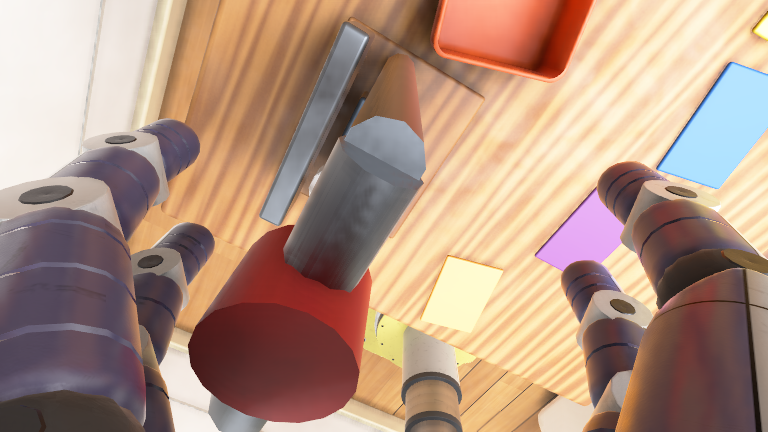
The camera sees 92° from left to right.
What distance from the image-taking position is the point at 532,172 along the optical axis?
1.075 ft

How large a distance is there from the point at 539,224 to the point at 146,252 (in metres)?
0.312

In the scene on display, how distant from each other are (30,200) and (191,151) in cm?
8.7

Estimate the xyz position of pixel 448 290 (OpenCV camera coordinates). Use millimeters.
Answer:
(67, 78, 388)

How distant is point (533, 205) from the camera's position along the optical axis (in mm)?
342

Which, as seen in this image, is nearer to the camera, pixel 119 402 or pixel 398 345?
pixel 119 402

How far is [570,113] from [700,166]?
0.400ft

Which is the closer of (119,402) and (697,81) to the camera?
(119,402)

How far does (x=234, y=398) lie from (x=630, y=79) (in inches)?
13.21

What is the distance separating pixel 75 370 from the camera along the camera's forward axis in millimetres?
58

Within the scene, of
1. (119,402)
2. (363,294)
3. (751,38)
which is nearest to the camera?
(119,402)

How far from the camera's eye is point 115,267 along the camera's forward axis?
3.44 inches

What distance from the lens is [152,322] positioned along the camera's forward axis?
5.81 inches

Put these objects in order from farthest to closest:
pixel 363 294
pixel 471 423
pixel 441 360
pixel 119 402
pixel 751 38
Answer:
pixel 471 423
pixel 441 360
pixel 751 38
pixel 363 294
pixel 119 402

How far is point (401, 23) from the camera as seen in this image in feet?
0.918

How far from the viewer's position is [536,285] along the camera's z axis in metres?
0.383

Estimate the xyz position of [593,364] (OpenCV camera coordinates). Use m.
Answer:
(0.087, 0.061, 0.154)

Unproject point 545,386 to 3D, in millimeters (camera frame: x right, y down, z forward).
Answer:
(196, 207, 452)

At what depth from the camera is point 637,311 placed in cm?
17.2

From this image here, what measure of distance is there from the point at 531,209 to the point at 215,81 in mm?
297

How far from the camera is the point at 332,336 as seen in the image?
9.7 cm

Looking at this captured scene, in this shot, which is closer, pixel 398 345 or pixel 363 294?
pixel 363 294

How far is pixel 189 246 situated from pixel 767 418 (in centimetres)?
21.3
